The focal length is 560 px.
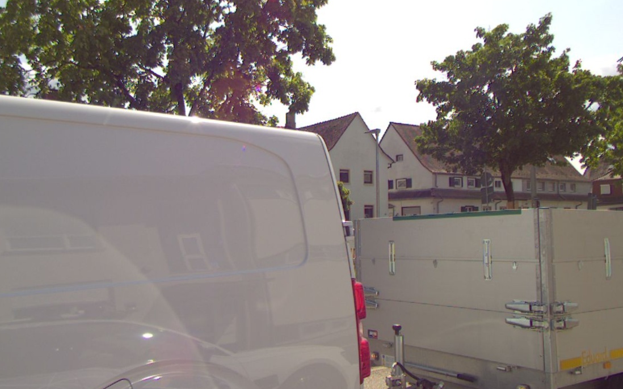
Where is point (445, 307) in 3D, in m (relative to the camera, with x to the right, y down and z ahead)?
(1.01, 0.84, 4.49)

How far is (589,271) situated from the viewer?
3.73 m

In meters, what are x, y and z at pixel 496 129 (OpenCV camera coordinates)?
(8.20, -2.80, 26.92)

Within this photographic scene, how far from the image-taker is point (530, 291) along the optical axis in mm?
4005

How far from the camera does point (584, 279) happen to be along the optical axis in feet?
12.2

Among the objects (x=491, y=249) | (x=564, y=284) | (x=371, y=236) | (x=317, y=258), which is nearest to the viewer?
(x=317, y=258)

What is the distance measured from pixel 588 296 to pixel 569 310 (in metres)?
0.14

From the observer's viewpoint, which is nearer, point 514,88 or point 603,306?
point 603,306

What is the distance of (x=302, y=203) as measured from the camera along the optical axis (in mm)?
2282

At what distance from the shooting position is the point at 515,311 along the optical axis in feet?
13.3

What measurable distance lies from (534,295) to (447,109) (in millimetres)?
25175

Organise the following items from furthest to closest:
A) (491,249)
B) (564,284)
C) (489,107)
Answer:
(489,107), (491,249), (564,284)

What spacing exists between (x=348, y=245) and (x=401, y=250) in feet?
1.06

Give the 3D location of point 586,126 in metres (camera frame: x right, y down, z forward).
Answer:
(11.53, -2.76, 25.91)

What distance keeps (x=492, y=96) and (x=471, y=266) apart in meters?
23.0

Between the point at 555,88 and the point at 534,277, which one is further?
the point at 555,88

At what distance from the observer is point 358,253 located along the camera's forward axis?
240 centimetres

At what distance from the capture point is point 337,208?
2.40m

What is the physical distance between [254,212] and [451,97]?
22642mm

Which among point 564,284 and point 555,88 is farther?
point 555,88

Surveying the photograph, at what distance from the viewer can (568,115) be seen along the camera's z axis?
24351mm

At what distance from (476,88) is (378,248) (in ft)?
77.4

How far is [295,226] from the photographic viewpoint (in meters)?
2.21
